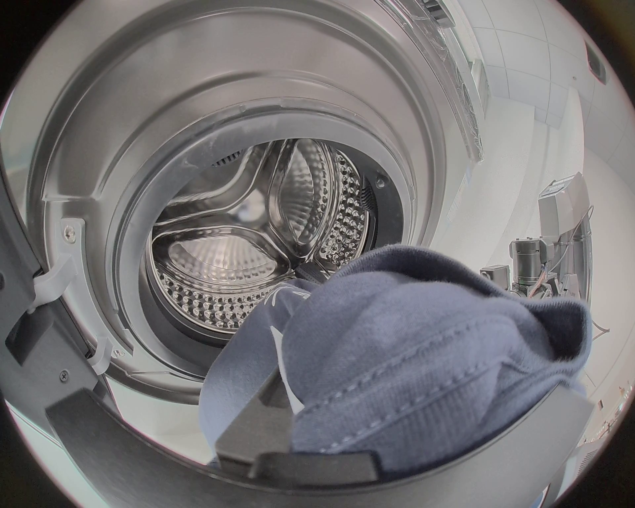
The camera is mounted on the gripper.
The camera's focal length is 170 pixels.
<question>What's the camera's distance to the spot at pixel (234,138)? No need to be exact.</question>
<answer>About 3 inches from the camera.</answer>
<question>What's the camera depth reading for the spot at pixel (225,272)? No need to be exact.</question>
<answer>Approximately 16 inches.</answer>
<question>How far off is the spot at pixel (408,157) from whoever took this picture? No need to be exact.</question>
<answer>6 inches, roughly.</answer>
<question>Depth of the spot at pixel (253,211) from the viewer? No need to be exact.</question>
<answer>Looks like 14 inches.</answer>
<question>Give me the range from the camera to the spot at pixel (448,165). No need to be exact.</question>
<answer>Somewhere near 7 inches.</answer>
